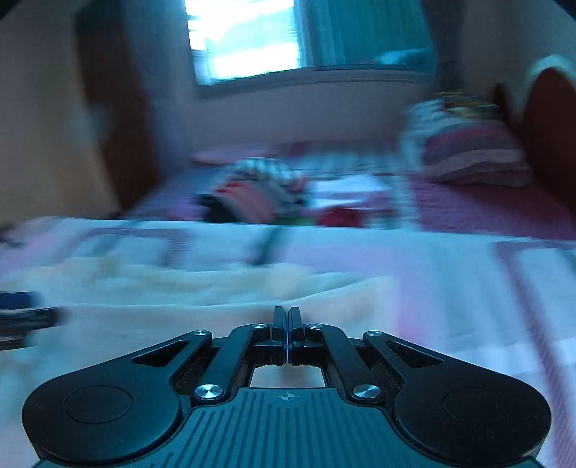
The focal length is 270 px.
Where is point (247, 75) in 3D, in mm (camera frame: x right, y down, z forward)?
(-303, -1277, 1639)

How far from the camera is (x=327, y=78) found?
1389mm

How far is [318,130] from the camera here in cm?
156.4

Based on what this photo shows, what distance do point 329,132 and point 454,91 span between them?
81.8cm

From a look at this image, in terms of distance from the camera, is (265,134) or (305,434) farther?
(265,134)

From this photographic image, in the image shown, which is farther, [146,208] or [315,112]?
[315,112]

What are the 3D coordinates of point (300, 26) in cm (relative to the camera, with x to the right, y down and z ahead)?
(7.1, -142.1, 126.6)

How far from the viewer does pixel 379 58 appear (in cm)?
130.2

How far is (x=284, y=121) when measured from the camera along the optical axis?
1.580 meters

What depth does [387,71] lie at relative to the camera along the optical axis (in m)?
1.269

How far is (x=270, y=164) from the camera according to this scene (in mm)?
783

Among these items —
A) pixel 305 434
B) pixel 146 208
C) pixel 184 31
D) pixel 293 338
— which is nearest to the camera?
pixel 305 434

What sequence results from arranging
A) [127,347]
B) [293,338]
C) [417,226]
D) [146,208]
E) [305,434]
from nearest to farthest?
[305,434] → [293,338] → [127,347] → [417,226] → [146,208]

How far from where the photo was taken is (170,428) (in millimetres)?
41

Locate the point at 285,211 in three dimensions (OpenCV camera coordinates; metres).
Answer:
(-0.010, -0.105, 0.713)

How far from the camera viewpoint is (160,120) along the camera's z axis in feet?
5.170

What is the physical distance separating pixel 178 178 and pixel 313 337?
1512mm

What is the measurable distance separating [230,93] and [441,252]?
179.5 cm

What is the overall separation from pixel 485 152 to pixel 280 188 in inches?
31.37

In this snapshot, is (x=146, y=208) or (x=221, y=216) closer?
(x=221, y=216)

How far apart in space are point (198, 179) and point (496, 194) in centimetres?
138.0

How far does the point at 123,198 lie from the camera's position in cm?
219.2

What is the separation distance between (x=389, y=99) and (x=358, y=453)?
172.3 cm
